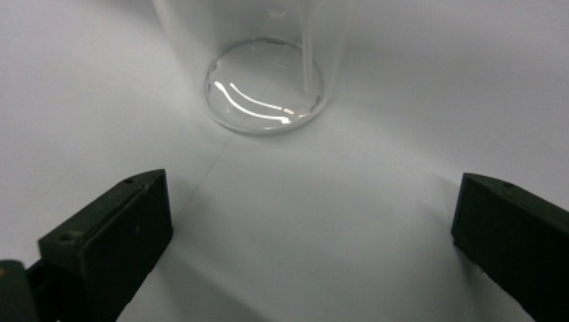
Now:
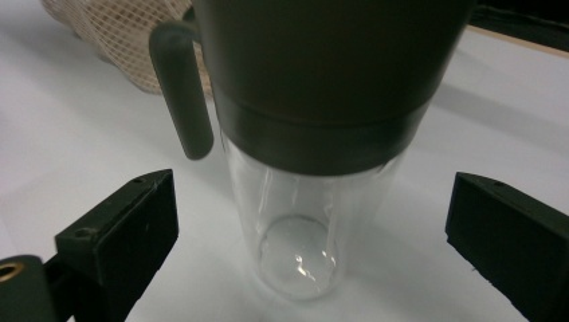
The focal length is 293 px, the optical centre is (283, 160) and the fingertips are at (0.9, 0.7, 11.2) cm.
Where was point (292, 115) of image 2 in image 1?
out of view
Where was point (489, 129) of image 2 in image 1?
out of view
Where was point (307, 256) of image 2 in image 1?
[277, 86]
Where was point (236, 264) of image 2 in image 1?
[174, 104]
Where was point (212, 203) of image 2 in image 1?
[134, 35]
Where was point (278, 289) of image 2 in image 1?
[236, 127]
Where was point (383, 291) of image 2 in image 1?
[384, 117]
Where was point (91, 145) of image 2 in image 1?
out of view
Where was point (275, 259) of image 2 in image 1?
[230, 93]
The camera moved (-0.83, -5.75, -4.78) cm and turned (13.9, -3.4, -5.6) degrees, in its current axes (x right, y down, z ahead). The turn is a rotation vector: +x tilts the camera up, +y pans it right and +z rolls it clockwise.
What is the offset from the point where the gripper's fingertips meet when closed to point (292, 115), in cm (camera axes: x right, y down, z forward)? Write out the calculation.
In image 1: out of view, so can't triangulate
Estimated depth ≈ 11.3 cm
Right of the camera = (x − centre x) × depth / focal length = (292 − 283) × 11.3 / 293 = 0.3 cm
Down from the camera = (y − centre y) × depth / focal length = (115 − 160) × 11.3 / 293 = -1.7 cm
From the fingertips = (right, down, depth) − fingertips = (0.3, -1.7, 11.3) − (0.9, 0.7, 11.2) = (-0.6, -2.4, 0.1) cm
Would closing now pinch that exact spot? no
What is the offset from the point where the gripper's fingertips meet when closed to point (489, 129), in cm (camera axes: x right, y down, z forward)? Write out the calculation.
In image 1: out of view, so can't triangulate
Estimated depth ≈ 24.2 cm
Right of the camera = (x − centre x) × depth / focal length = (489 − 283) × 24.2 / 293 = 17.0 cm
Down from the camera = (y − centre y) × depth / focal length = (129 − 160) × 24.2 / 293 = -2.6 cm
From the fingertips = (right, down, depth) − fingertips = (17.0, -2.6, 24.2) − (0.9, 0.7, 11.2) = (16.1, -3.3, 13.0) cm
Would closing now pinch that exact spot? no
